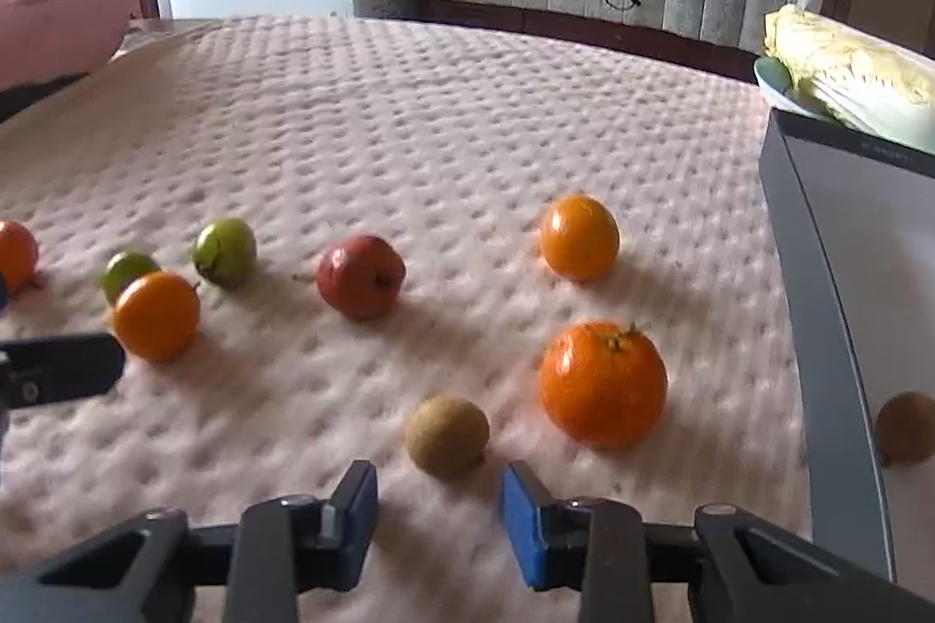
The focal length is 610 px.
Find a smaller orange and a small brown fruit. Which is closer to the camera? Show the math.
Smaller orange: pixel (579, 237), depth ≈ 23.3 cm
Small brown fruit: pixel (446, 435), depth ≈ 17.0 cm
Comparison: 17.0 < 23.3
Closer: small brown fruit
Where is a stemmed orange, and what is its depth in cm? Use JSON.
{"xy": [603, 384], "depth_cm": 17.1}
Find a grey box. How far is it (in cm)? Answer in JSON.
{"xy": [834, 363], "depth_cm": 16.6}
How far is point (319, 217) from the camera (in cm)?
28.8
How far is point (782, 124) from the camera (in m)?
0.300
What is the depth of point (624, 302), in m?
0.238
